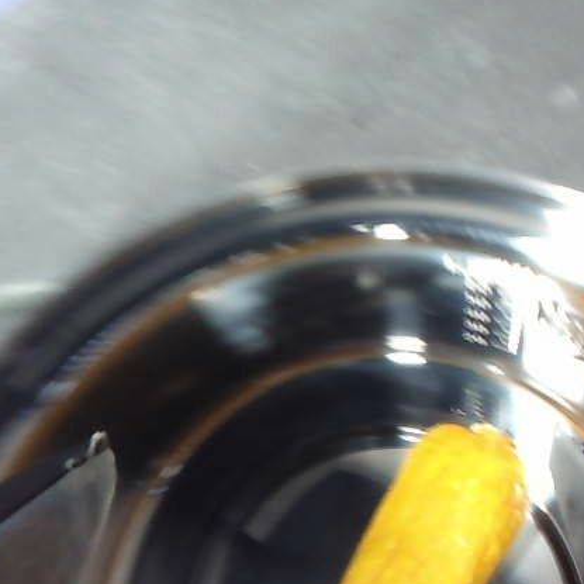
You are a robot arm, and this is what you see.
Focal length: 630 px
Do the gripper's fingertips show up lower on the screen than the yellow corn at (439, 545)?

No.

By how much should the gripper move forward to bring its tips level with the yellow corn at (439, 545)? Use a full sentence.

In the pointing direction, the distance still to close between the jaws and the yellow corn at (439, 545) is 0.032 m.

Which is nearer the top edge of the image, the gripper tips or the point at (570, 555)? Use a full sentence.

The gripper tips are closer to the top edge than the point at (570, 555).

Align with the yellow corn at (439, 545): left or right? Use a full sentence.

Measured against the claw, the yellow corn at (439, 545) lies right.

